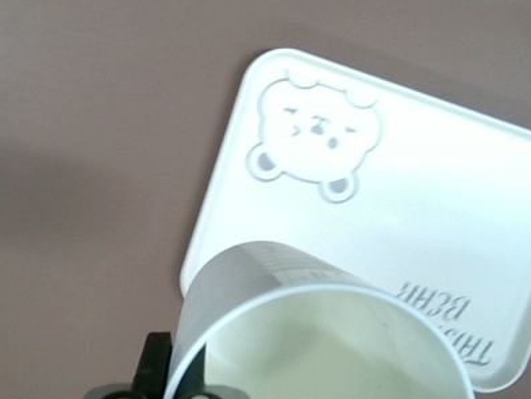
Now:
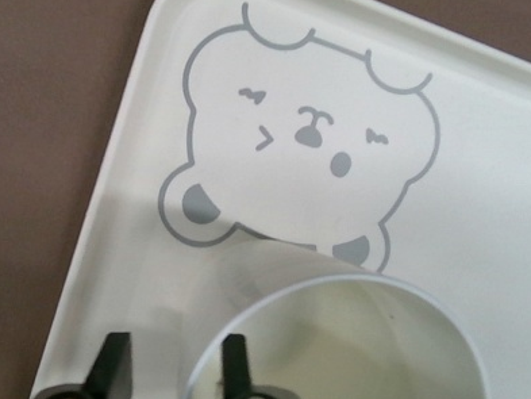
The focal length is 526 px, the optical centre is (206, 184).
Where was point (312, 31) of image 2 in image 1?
[318, 80]
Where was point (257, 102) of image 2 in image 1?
[292, 114]
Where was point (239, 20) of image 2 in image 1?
[284, 76]
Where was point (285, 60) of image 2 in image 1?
[306, 94]
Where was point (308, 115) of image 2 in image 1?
[317, 120]
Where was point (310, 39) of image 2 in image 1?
[317, 84]
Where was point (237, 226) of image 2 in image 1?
[283, 172]
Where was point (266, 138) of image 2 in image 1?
[296, 131]
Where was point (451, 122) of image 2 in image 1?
[388, 122]
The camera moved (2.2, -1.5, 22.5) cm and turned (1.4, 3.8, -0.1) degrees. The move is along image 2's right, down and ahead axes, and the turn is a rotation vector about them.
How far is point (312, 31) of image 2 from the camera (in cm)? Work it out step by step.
Match in image 1: (318, 80)
Lens distortion: small
Corrected for the turn = (318, 80) rotated by (-1.4, -3.8, 0.1) degrees = (282, 95)
Shift in y = 95 - 31 = 64 px
Pixels from centre = 95 - 184 = -89 px
Depth = (focal length · move down - pixels from centre · move ahead) / shift = (526 · (-1.5) - (-89) · 22.5) / 64 = (-789 - (-2002.5)) / 64 = 1213.5 / 64 = 19.0 cm
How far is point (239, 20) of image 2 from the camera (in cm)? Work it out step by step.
Match in image 1: (284, 76)
Lens distortion: small
Corrected for the turn = (284, 76) rotated by (-1.4, -3.8, 0.1) degrees = (249, 90)
Shift in y = 90 - 20 = 70 px
Pixels from centre = 90 - 184 = -94 px
Depth = (focal length · move down - pixels from centre · move ahead) / shift = (526 · (-1.5) - (-94) · 22.5) / 70 = (-789 - (-2115)) / 70 = 1326 / 70 = 18.9 cm
